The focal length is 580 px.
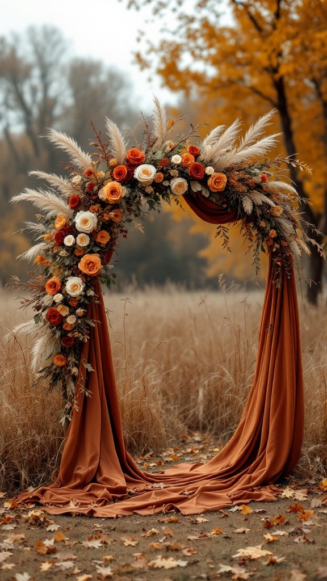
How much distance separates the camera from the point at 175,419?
5535mm

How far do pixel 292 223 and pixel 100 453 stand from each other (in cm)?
216

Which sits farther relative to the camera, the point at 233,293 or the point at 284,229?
the point at 233,293

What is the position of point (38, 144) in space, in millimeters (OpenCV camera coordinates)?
(-4941, -5797, 22844)

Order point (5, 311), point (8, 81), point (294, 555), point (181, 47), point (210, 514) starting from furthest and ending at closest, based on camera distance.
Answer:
1. point (8, 81)
2. point (181, 47)
3. point (5, 311)
4. point (210, 514)
5. point (294, 555)

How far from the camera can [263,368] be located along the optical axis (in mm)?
4336

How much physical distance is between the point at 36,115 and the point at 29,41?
3.08 metres

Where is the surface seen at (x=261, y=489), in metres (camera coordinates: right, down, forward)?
(0.67, 1.36, 3.94)

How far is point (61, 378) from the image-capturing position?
4148mm

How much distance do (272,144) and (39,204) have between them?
174cm

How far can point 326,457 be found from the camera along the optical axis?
4.21m

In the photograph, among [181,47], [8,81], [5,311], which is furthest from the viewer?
[8,81]

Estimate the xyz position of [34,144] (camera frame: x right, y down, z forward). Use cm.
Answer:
(-501, -569, 2244)

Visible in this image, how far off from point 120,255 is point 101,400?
19632 millimetres

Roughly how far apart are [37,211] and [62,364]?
16593 mm

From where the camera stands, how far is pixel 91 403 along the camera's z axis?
4.11 metres

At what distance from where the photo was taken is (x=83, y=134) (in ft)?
74.9

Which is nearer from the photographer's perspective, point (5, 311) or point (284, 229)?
point (284, 229)

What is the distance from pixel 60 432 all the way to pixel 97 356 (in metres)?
0.66

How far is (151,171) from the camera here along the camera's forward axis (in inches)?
159

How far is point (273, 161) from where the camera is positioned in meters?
4.25

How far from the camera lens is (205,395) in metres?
5.70

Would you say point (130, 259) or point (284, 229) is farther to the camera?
point (130, 259)
